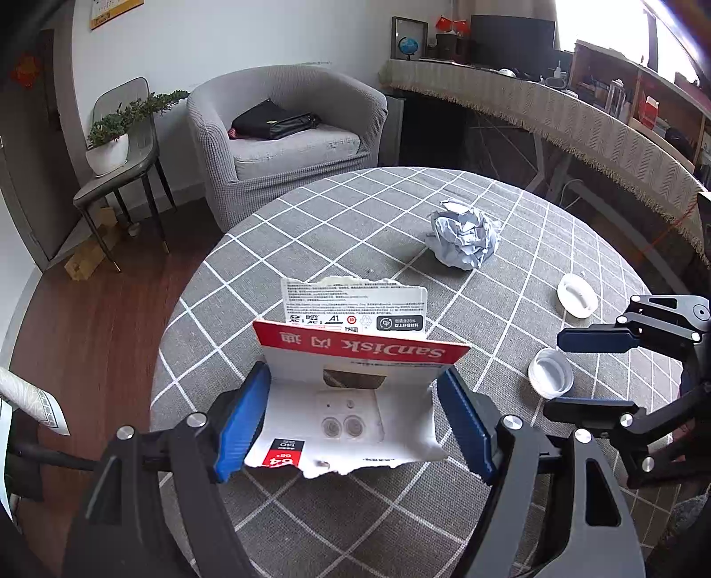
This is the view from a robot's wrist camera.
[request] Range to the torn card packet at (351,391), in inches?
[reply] 4.6
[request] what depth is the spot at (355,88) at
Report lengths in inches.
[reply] 32.6
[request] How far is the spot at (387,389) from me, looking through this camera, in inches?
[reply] 4.6
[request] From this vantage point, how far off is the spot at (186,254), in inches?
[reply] 38.7
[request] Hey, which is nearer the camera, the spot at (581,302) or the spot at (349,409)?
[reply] spot at (349,409)
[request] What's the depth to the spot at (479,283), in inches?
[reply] 7.1
